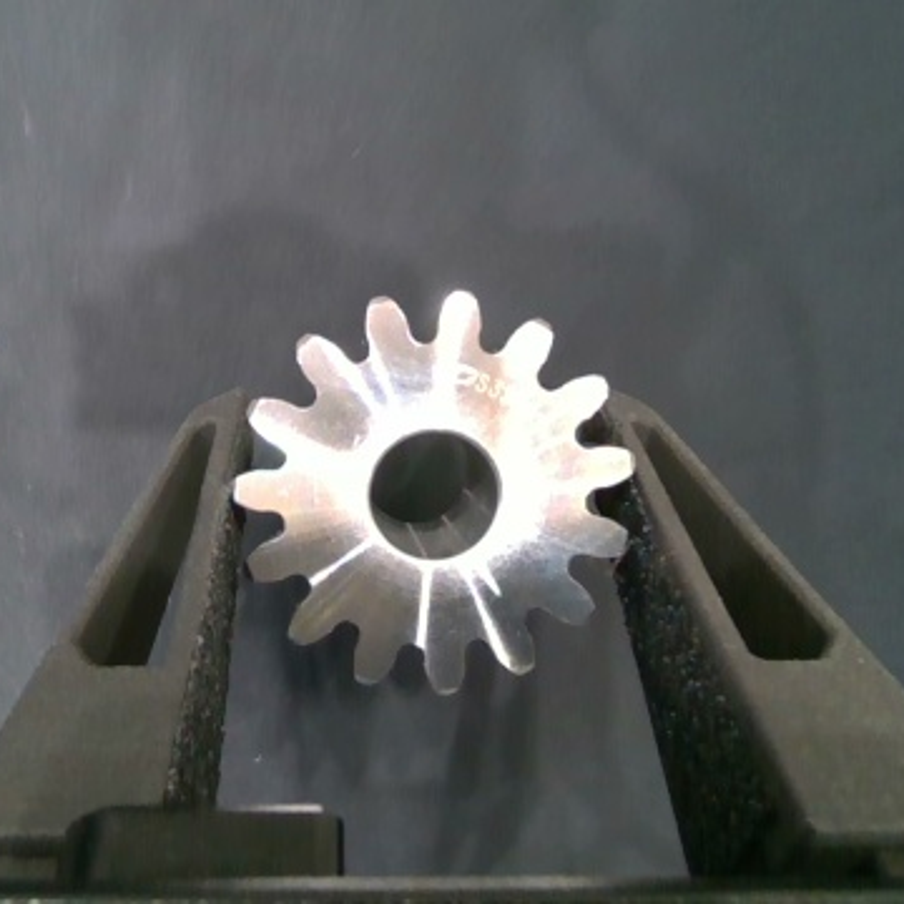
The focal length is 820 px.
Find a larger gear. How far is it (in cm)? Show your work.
Position in the image: (475, 526)
Endpoints: (413, 645), (459, 291)
Apparent size = √((459 − 413)² + (645 − 291)²) = 357 px
Actual size ≈ 4.3 cm
Distance from the camera = focal length × actual size / apparent size = 820 × 4.3 / 357 = 9.9 cm
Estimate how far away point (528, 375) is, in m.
0.10
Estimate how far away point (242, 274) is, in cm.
14.7
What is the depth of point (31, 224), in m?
0.14
